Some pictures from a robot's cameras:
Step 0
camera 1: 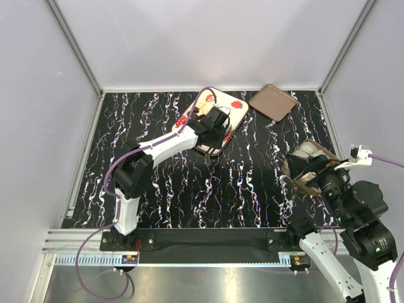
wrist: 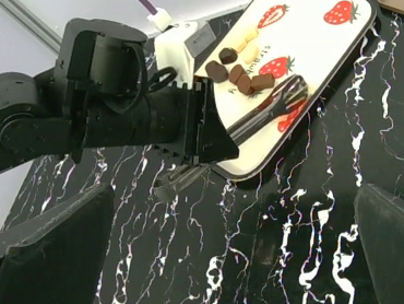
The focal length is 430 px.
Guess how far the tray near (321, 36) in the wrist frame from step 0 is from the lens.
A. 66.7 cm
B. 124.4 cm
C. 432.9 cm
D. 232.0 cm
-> A. 66.7 cm
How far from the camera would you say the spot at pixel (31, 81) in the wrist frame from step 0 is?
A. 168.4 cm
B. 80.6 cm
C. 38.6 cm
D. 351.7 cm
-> C. 38.6 cm
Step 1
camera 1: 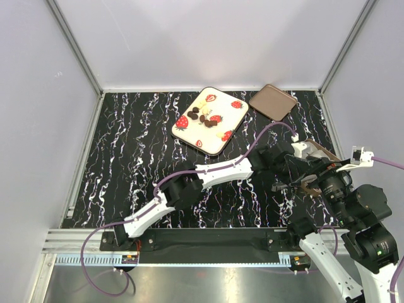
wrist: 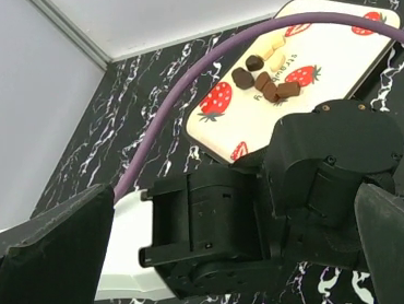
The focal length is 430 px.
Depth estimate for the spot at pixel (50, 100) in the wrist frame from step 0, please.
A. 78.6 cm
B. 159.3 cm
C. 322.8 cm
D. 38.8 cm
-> D. 38.8 cm
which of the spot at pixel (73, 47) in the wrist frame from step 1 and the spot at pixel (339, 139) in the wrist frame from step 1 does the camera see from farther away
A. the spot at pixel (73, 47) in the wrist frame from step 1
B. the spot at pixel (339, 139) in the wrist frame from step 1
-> A. the spot at pixel (73, 47) in the wrist frame from step 1
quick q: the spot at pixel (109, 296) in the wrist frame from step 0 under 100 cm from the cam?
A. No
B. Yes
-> B. Yes
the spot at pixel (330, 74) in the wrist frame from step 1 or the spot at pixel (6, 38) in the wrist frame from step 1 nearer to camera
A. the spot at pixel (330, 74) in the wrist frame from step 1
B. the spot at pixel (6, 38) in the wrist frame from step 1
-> A. the spot at pixel (330, 74) in the wrist frame from step 1
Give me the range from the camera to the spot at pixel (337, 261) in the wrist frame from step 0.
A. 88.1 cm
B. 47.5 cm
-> B. 47.5 cm
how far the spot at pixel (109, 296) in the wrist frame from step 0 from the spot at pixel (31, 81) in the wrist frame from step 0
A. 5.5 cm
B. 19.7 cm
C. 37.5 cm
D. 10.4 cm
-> C. 37.5 cm
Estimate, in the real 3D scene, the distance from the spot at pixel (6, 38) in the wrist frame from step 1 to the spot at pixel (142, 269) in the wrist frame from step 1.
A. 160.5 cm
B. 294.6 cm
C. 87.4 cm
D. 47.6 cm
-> C. 87.4 cm
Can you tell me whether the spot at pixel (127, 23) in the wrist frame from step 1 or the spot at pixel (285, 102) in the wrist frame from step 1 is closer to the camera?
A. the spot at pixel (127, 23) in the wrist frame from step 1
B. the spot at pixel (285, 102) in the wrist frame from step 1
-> B. the spot at pixel (285, 102) in the wrist frame from step 1
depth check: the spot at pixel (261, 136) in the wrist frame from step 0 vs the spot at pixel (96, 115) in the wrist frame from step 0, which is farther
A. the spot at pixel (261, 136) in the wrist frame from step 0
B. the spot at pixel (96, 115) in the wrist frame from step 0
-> A. the spot at pixel (261, 136) in the wrist frame from step 0
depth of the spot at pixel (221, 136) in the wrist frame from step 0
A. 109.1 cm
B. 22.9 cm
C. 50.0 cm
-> C. 50.0 cm
